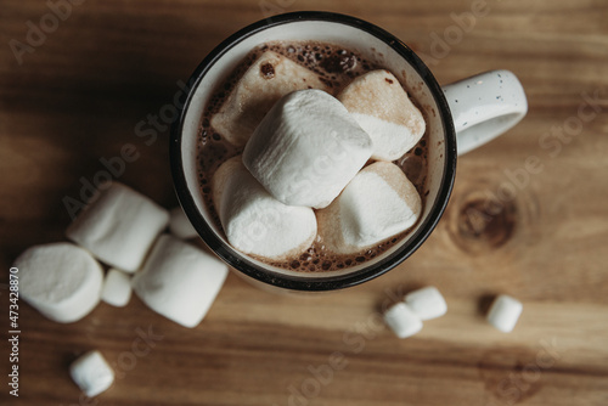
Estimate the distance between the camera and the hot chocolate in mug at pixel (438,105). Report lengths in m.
Depth: 0.282 meters.

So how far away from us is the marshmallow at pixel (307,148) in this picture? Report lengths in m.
About 0.269 meters from the camera.

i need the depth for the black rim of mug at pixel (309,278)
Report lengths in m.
Approximately 0.279 meters.

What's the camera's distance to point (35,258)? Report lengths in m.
Depth: 0.338 meters.

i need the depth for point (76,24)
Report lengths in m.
Looks like 0.356 meters.

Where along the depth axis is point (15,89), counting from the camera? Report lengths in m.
It's roughly 0.353 meters from the lens.

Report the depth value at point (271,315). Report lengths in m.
The depth is 0.350 meters.

